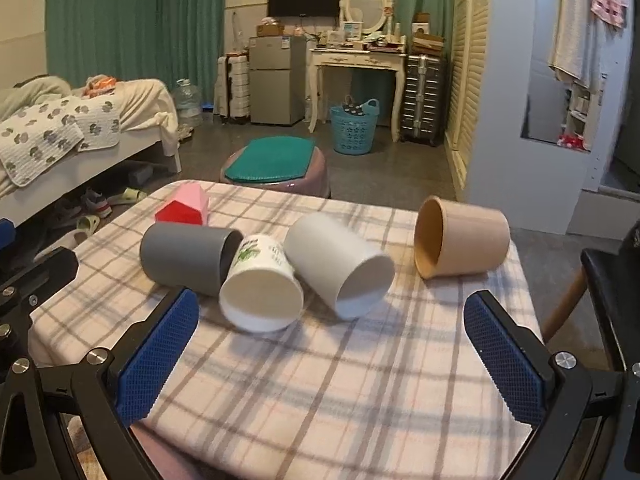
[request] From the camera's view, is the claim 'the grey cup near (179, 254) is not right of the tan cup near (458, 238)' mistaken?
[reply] no
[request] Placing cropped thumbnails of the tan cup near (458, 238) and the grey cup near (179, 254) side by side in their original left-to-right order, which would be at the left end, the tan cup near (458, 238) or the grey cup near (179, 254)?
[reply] the grey cup
